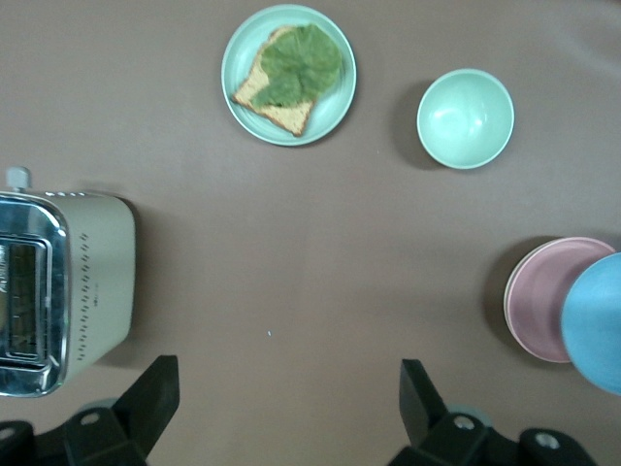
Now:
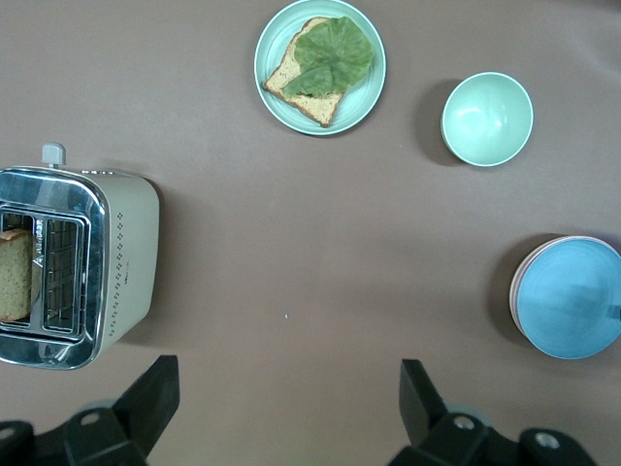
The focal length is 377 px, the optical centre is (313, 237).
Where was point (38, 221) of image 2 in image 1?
[1, 246]
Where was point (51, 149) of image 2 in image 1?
[16, 174]
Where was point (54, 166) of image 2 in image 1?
[19, 190]
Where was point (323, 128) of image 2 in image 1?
[296, 138]
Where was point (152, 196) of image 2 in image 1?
[126, 216]
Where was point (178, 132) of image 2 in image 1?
[151, 150]
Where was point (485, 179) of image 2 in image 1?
[470, 181]
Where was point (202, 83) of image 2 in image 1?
[172, 100]
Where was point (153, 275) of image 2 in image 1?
[131, 295]
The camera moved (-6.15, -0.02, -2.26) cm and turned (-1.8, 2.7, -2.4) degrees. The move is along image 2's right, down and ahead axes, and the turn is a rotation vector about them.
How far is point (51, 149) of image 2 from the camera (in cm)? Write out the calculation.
Match in image 1: (16, 174)
Lens distortion: small
With the camera's turn undone = (16, 174) rotated by (1.8, -2.7, 2.4) degrees = (-13, 146)
Disparity in x = -13 - 51 = -64 px
Pixels from centre = -13 - 313 = -326 px
Depth = (focal length * move right - pixels from centre * move ahead) / disparity = (377 * (-6.15) - (-326) * (-2.26)) / (-64) = (-2318.55 - 736.76) / (-64) = -3055.31 / (-64) = 47.7 cm
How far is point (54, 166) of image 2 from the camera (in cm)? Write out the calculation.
Match in image 1: (19, 190)
Lens distortion: small
With the camera's turn undone = (19, 190) rotated by (1.8, -2.7, 2.4) degrees = (-10, 163)
Disparity in x = -10 - 54 = -64 px
Pixels from centre = -10 - 313 = -323 px
Depth = (focal length * move right - pixels from centre * move ahead) / disparity = (377 * (-6.15) - (-323) * (-2.26)) / (-64) = (-2318.55 - 729.98) / (-64) = -3048.53 / (-64) = 47.6 cm
